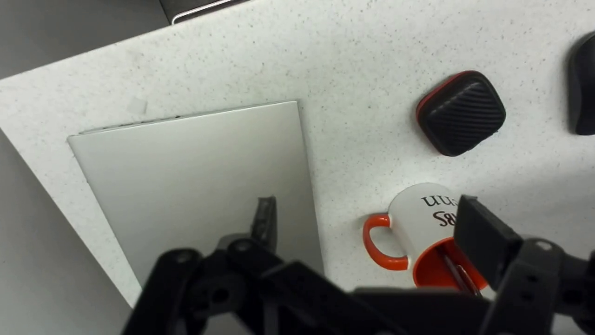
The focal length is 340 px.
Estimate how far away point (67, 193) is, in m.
0.389
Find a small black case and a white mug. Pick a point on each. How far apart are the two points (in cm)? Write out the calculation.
Small black case: at (461, 113), depth ≈ 33.2 cm
White mug: at (420, 219), depth ≈ 34.8 cm
Gap in the image plane ≈ 11.1 cm
Depth gap = 34.8 - 33.2 = 1.6 cm
Distance = sqrt(gap in the image plane^2 + depth gap^2) = sqrt(11.1^2 + 1.6^2) = 11.2 cm
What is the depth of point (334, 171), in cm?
38.6
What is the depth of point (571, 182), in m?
0.401
